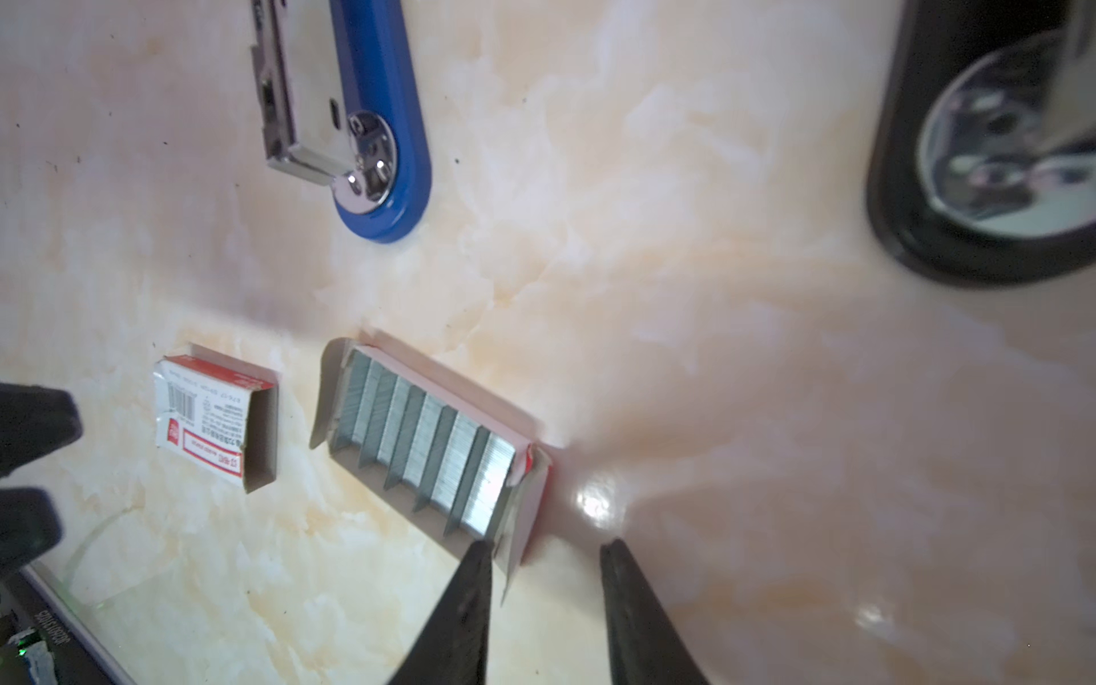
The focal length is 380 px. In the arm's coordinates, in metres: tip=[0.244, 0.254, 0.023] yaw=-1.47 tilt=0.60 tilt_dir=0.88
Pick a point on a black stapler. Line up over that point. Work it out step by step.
Black stapler: pixel (978, 149)
Spot straight below the gripper: (564, 531)
Error right in the picture ≈ 0.077 m
Error up in the picture ≈ 0.082 m
Picture right, in the arm's axes = (cos(yaw), sin(yaw)) = (cos(-1.47), sin(-1.47)) = (0.101, -0.995)
Picture up, in the arm's axes = (-sin(yaw), cos(yaw)) = (0.995, 0.101)
Move = error right × picture right + error up × picture up = 0.077 × (0.101, -0.995) + 0.082 × (0.995, 0.101) = (0.089, -0.068) m
Target = tip + move = (0.244, 0.254) + (0.089, -0.068) = (0.333, 0.186) m
Distance to move = √(0.089² + (-0.068)²) = 0.112 m
Lined up to begin with (within 0.02 m)? 0.112 ≥ 0.02, so no
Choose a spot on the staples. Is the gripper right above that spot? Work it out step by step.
Staples: pixel (421, 438)
Spot straight below the gripper: (564, 531)
Error right in the picture ≈ -0.050 m
Error up in the picture ≈ 0.019 m
Picture right, in the arm's axes = (cos(yaw), sin(yaw)) = (cos(-1.47), sin(-1.47)) = (0.101, -0.995)
Picture up, in the arm's axes = (-sin(yaw), cos(yaw)) = (0.995, 0.101)
Move = error right × picture right + error up × picture up = -0.050 × (0.101, -0.995) + 0.019 × (0.995, 0.101) = (0.014, 0.052) m
Target = tip + move = (0.244, 0.254) + (0.014, 0.052) = (0.258, 0.306) m
Distance to move = √(0.014² + 0.052²) = 0.054 m
Lined up (within 0.02 m)? 0.054 ≥ 0.02, so no
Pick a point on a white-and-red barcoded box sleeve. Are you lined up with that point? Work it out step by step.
White-and-red barcoded box sleeve: pixel (213, 427)
Spot straight below the gripper: (564, 531)
Error right in the picture ≈ -0.151 m
Error up in the picture ≈ 0.015 m
Picture right, in the arm's axes = (cos(yaw), sin(yaw)) = (cos(-1.47), sin(-1.47)) = (0.101, -0.995)
Picture up, in the arm's axes = (-sin(yaw), cos(yaw)) = (0.995, 0.101)
Move = error right × picture right + error up × picture up = -0.151 × (0.101, -0.995) + 0.015 × (0.995, 0.101) = (0.000, 0.152) m
Target = tip + move = (0.244, 0.254) + (0.000, 0.152) = (0.244, 0.406) m
Distance to move = √(0.000² + 0.152²) = 0.152 m
Lined up (within 0.02 m)? 0.152 ≥ 0.02, so no
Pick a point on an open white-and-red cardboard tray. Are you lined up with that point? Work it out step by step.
Open white-and-red cardboard tray: pixel (331, 386)
Spot straight below the gripper: (564, 531)
Error right in the picture ≈ -0.090 m
Error up in the picture ≈ 0.033 m
Picture right, in the arm's axes = (cos(yaw), sin(yaw)) = (cos(-1.47), sin(-1.47)) = (0.101, -0.995)
Picture up, in the arm's axes = (-sin(yaw), cos(yaw)) = (0.995, 0.101)
Move = error right × picture right + error up × picture up = -0.090 × (0.101, -0.995) + 0.033 × (0.995, 0.101) = (0.024, 0.093) m
Target = tip + move = (0.244, 0.254) + (0.024, 0.093) = (0.268, 0.347) m
Distance to move = √(0.024² + 0.093²) = 0.096 m
Lined up (within 0.02 m)? 0.096 ≥ 0.02, so no
